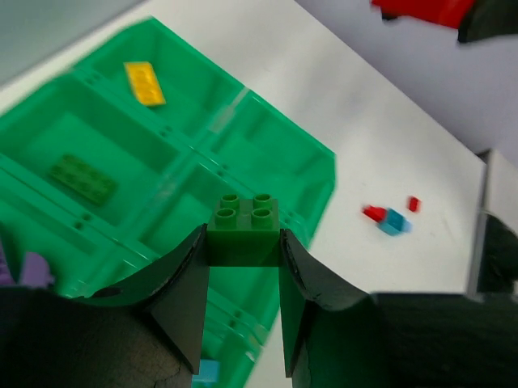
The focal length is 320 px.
(1) If a spotlight crossed the photo starting at the left edge, would it light the green plate at 82,179 before or after lighting the centre?
Solution: before
(2) From which side should air be blown at the green plate at 82,179 to move it away from the photo's middle, left or right?
Solution: right
